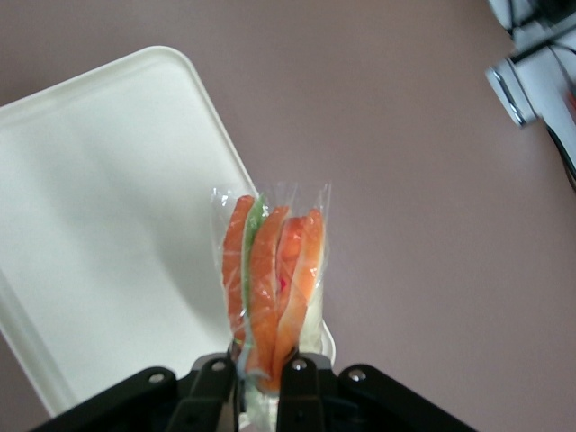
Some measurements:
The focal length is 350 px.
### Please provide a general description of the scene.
A black gripper at the bottom of the view is at a clear plastic package with long orange pieces and a green strip inside. A pale, empty-looking tray with rounded corners lies on a plain brownish-grey surface to the left. Part of a light-coloured device with dark cables is visible in the upper right corner.

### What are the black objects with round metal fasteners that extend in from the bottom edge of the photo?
They are the fingers of the gripper.

### I want the one farther from the camera, pixel (x=189, y=280) or the point located at (x=274, y=289). Use a full sentence.
In this photo, of pixel (x=189, y=280) and the point located at (x=274, y=289), the more distant one is pixel (x=189, y=280).

### Estimate how far from the lens pixel (x=437, y=212) is. In centimeters, please. Use a full sentence.
Pixel (x=437, y=212) is at a depth of 40.2 centimetres.

### Estimate depth: pixel (x=455, y=415). In centimeters, please. Use a full sentence.
Looking through the camera, pixel (x=455, y=415) is about 40.3 centimetres away.

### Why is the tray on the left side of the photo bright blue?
The tray is not bright blue; it is an off-white or cream colour.

